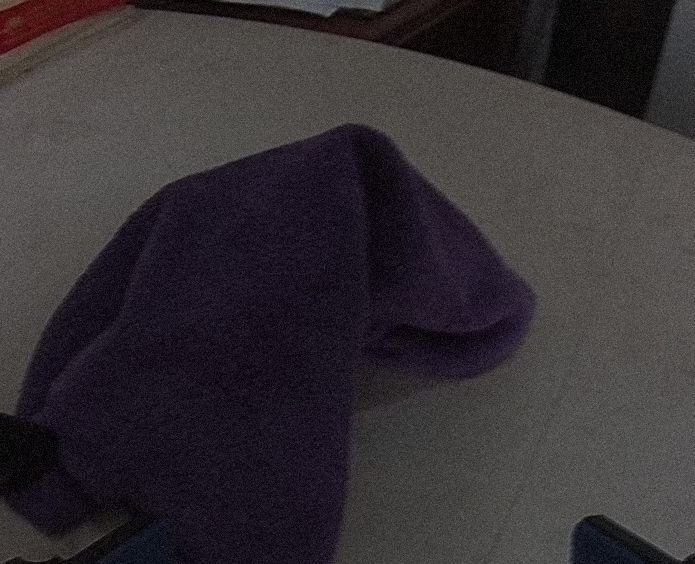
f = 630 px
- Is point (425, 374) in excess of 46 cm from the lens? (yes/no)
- no
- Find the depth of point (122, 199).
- Somewhere near 39.0 cm.
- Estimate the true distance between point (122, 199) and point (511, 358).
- Somewhere around 25.8 cm.
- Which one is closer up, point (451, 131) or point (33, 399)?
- Point (33, 399) sits closer.
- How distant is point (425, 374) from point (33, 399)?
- Close to 17.5 cm.
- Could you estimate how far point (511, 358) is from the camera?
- Maybe 29.2 cm.
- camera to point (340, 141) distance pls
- Roughly 25.1 cm from the viewpoint.
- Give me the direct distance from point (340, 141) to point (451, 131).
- Best guess: 22.9 cm.
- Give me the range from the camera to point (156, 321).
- Point (156, 321) sits about 22.7 cm away.
